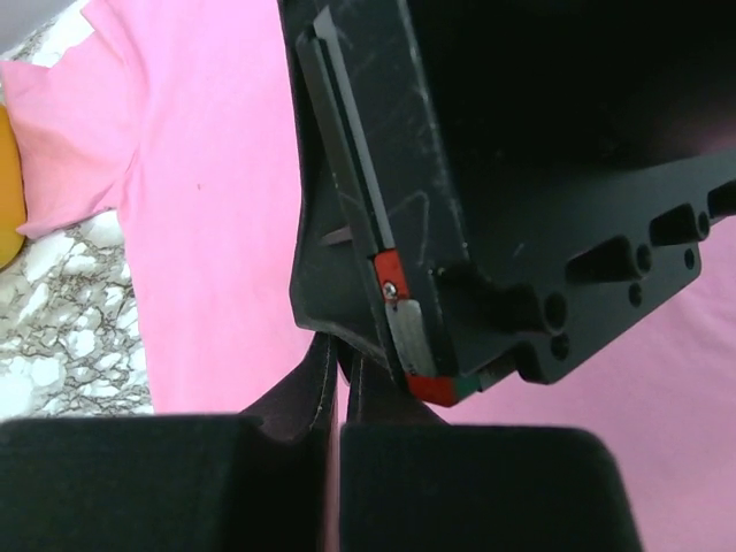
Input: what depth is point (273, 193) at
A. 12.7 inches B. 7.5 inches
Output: A
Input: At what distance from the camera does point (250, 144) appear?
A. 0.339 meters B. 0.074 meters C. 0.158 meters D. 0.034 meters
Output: A
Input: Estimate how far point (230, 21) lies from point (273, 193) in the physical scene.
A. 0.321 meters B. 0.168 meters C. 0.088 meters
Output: B
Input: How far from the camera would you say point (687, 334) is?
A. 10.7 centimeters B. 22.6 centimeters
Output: B
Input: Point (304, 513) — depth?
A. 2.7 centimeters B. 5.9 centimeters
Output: B
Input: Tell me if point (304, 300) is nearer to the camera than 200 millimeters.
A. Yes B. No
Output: A
